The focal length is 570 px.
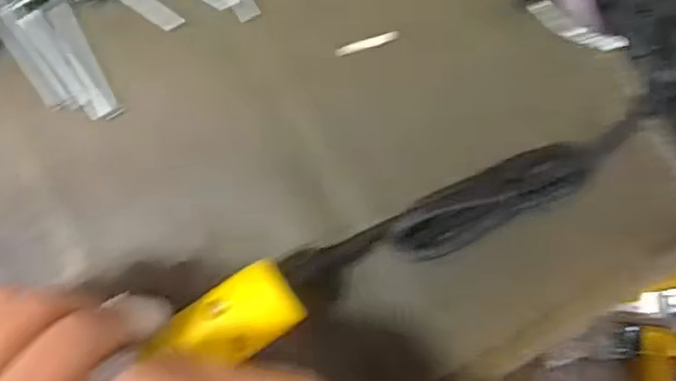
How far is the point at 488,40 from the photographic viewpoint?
0.980 ft

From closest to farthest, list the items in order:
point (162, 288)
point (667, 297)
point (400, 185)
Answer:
point (162, 288), point (400, 185), point (667, 297)

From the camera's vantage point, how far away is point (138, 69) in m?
0.284

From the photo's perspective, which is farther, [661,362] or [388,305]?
[661,362]

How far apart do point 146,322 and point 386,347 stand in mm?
114

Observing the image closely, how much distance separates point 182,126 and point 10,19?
3.87 inches

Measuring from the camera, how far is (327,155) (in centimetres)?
29.2

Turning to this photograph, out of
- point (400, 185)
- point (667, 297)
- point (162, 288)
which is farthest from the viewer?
point (667, 297)

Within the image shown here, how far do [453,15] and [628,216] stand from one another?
0.470 ft

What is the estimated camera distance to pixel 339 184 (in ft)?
0.954

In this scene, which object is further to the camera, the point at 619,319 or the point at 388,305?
the point at 619,319

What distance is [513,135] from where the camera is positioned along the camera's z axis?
29.3cm

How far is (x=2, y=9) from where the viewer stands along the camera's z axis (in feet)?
0.917

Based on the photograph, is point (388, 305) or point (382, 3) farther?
point (382, 3)

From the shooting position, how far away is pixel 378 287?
0.272 m

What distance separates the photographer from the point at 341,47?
0.298 metres

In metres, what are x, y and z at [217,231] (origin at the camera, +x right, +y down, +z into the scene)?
(-0.058, 0.020, 0.275)

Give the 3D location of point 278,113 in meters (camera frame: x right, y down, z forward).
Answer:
(-0.030, -0.039, 0.291)

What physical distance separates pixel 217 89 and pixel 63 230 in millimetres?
99

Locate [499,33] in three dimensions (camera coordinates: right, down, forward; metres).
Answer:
(0.084, -0.082, 0.300)

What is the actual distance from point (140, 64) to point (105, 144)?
0.043 meters

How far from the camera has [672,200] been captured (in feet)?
1.021

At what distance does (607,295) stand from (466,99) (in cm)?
13.3
